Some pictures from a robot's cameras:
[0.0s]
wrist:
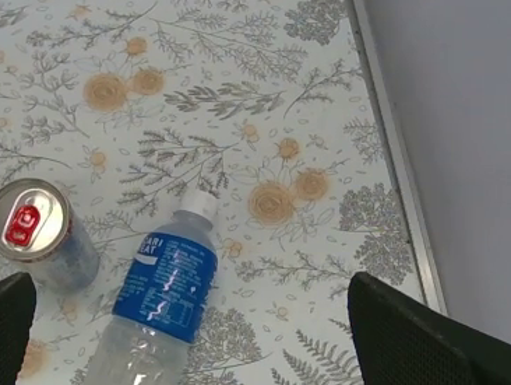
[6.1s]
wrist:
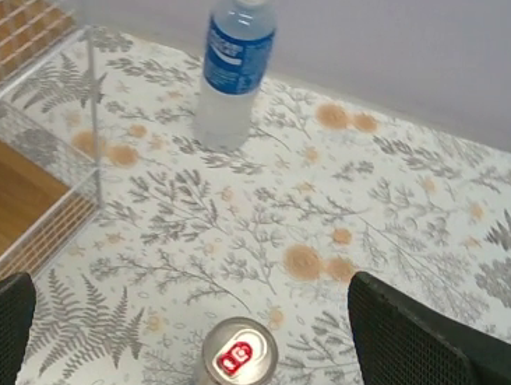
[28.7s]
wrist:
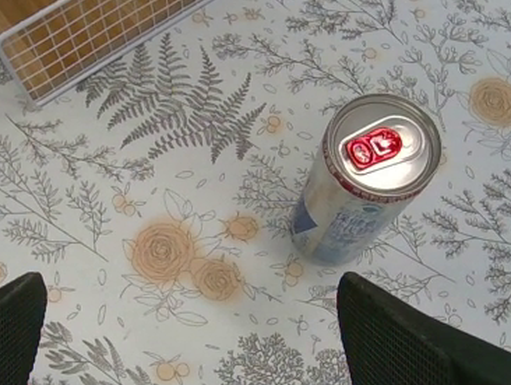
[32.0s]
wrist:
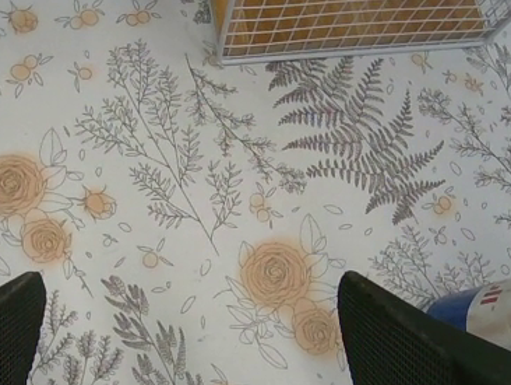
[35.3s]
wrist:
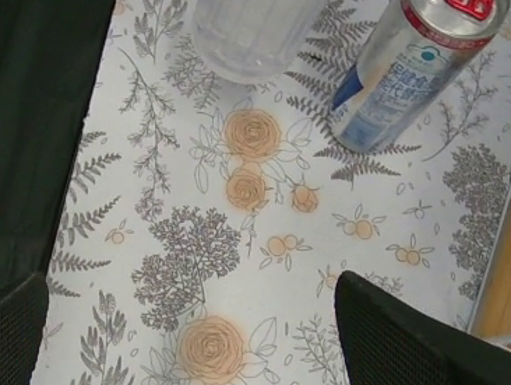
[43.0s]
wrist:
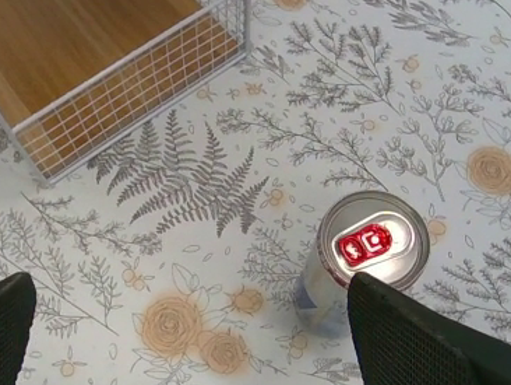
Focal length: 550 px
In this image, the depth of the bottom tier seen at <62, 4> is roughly 46.8 cm.
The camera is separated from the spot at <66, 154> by 41.0 cm.
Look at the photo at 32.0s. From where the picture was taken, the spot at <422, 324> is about 10.7 cm away.
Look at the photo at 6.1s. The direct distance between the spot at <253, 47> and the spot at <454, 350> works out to 43.5 cm.
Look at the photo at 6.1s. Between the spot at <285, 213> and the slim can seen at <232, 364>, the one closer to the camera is the slim can seen at <232, 364>.
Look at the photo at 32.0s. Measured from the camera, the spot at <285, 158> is 36.4 cm away.
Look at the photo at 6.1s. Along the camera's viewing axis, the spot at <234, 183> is 60.2 cm out.
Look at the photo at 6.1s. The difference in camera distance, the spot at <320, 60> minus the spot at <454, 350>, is 59.9 cm.
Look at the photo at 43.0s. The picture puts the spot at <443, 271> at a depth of 39.9 cm.
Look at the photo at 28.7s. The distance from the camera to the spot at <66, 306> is 34.7 cm.
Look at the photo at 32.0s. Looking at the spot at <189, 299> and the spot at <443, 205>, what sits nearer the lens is the spot at <189, 299>.
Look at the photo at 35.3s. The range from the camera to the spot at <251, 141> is 38.1 cm.
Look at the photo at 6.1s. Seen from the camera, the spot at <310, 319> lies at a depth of 53.4 cm.
